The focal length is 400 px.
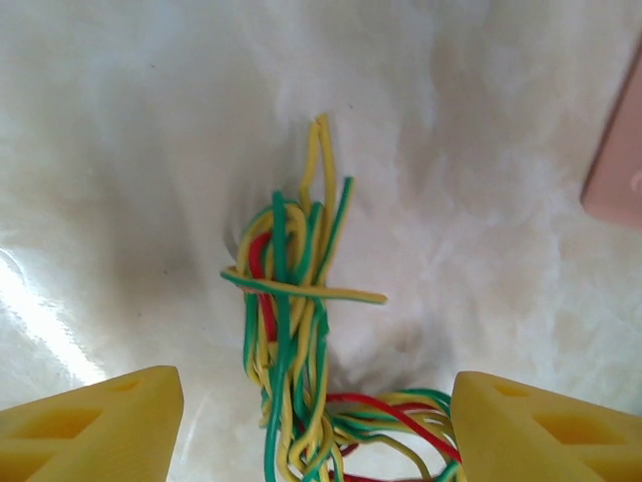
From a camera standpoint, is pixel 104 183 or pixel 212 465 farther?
pixel 212 465

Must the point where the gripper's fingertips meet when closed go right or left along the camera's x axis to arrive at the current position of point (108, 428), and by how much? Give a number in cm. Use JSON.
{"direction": "left", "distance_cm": 3.4}

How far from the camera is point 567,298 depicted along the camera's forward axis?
17.1cm

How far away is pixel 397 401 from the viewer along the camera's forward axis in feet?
0.49

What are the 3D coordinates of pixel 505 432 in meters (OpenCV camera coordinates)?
(0.034, 0.034, 0.070)

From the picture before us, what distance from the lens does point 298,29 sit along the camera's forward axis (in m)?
0.10

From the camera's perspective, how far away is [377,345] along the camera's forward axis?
5.67 inches

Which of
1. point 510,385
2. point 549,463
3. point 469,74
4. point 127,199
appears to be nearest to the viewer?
point 549,463

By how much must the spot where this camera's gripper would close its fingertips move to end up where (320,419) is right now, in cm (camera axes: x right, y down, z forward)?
(0.1, 2.0, 2.8)

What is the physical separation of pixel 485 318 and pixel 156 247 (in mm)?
126

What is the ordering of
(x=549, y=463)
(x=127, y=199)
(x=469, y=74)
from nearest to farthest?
(x=549, y=463), (x=127, y=199), (x=469, y=74)

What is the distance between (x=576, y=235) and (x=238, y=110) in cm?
14.4

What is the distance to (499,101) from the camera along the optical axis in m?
0.13

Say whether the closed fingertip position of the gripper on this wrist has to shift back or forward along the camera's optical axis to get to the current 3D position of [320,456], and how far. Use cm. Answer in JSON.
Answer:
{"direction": "forward", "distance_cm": 3.1}

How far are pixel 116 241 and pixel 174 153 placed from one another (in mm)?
28

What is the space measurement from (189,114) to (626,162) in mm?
148

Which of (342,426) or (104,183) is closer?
(104,183)

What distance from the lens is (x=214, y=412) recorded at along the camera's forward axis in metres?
0.13

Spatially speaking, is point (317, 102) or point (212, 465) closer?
point (317, 102)

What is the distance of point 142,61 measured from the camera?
0.10m

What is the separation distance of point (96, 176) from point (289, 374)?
0.242ft

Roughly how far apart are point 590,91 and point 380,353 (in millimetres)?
122

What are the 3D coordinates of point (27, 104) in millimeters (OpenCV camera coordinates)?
(-66, -32, 90)

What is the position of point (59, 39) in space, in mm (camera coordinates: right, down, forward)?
(-57, -46, 88)

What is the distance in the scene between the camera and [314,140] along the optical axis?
0.11m

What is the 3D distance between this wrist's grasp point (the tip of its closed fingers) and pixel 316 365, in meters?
0.02

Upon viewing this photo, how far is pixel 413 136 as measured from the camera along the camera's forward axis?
0.12 metres
